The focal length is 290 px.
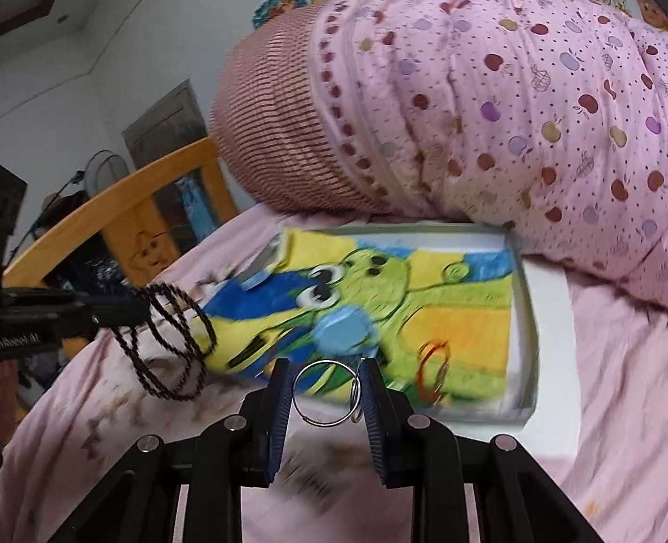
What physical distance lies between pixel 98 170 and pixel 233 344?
1.991m

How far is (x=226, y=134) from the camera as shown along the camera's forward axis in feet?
1.540

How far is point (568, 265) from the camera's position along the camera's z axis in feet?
0.903

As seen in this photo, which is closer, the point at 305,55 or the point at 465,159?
the point at 465,159

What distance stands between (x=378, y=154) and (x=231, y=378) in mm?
305

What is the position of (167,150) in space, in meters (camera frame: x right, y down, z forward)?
(-0.959, -0.727, 1.416)

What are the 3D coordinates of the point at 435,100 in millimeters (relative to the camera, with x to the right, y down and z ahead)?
(105, -178, 254)

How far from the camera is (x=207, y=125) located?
1198mm

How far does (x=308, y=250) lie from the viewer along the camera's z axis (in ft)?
1.427

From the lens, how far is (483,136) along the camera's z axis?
9.55 inches

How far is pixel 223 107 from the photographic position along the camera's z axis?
1.458 feet

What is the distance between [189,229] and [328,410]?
5.555 ft

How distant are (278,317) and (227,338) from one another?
0.229 feet

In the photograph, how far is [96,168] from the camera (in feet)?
4.619

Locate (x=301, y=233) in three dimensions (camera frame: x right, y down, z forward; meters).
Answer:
(-0.048, -0.057, 0.440)

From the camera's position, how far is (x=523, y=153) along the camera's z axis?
222 mm

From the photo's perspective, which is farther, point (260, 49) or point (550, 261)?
point (260, 49)

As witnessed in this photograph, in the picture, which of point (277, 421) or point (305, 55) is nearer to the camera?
point (277, 421)

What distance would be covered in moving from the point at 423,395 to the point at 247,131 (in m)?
0.441

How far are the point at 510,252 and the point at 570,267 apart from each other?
0.290 ft

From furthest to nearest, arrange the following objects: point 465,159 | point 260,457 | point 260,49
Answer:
point 260,49 → point 465,159 → point 260,457

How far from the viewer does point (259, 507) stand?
0.170m

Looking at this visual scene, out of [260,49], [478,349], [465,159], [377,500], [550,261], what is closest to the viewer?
[377,500]
